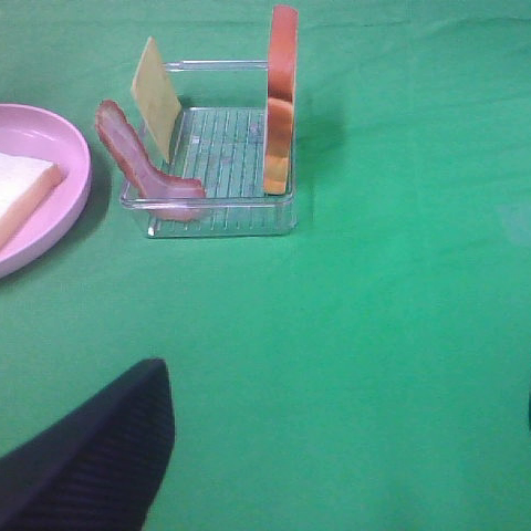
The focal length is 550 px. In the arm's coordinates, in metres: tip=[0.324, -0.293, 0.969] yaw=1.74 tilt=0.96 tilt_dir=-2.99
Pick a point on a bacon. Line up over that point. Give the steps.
Bacon: at (117, 135)
Spot straight below the gripper: below the image
Gap right in the image ≈ -0.154 m
Gap up in the image ≈ 0.258 m
Image right, in the arm's axes = (cos(yaw), sin(yaw)) = (cos(1.74), sin(1.74)) = (-0.168, 0.986)
Image up, in the arm's axes = (-sin(yaw), cos(yaw)) = (-0.986, -0.168)
Move = gap right * image right + gap up * image up = -0.154 * (-0.168, 0.986) + 0.258 * (-0.986, -0.168) = (-0.229, -0.195) m
New position = tip + move = (0.324, -0.293) + (-0.229, -0.195) = (0.095, -0.488) m
Length of the move = sqrt((-0.229)^2 + (-0.195)^2) = 0.301 m
Lined up already (within 0.02 m)? 0.301 >= 0.02, so no
